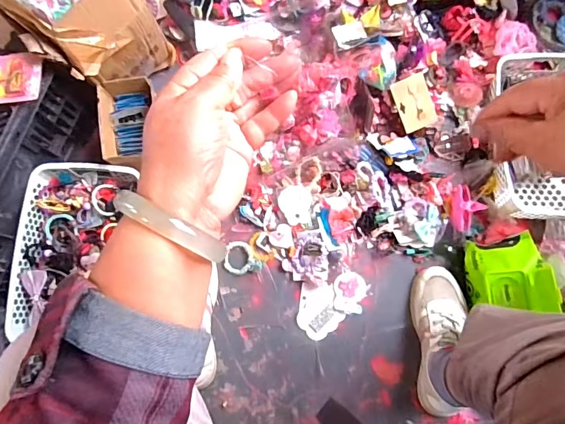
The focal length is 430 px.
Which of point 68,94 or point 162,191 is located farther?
point 68,94

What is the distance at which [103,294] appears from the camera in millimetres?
236

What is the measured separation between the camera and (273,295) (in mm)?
779

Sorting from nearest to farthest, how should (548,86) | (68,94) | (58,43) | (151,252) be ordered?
(151,252), (548,86), (58,43), (68,94)

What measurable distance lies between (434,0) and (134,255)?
88.8 cm

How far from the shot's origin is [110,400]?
0.751 ft

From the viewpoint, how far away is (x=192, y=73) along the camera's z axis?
0.274 m

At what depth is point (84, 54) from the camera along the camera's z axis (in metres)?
0.638

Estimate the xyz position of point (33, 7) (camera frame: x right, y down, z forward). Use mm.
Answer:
(-368, -303, 631)

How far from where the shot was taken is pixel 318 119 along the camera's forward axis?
32.9cm

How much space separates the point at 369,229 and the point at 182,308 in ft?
1.887

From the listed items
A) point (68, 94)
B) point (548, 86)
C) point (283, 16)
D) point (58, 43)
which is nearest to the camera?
point (548, 86)

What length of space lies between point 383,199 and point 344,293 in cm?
18.6

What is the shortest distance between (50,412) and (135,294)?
0.074 metres

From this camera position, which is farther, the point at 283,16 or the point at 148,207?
the point at 283,16

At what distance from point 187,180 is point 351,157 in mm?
609

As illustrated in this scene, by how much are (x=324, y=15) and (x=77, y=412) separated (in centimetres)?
78.6

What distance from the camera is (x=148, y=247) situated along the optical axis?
241 millimetres

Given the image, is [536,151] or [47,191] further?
[47,191]

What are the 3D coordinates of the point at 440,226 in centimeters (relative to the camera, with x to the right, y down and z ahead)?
(29.1, 2.7, 78.6)

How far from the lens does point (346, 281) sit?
0.767 meters

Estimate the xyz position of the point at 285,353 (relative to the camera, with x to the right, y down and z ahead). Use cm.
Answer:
(0.5, 25.2, 76.2)

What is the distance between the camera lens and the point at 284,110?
296mm
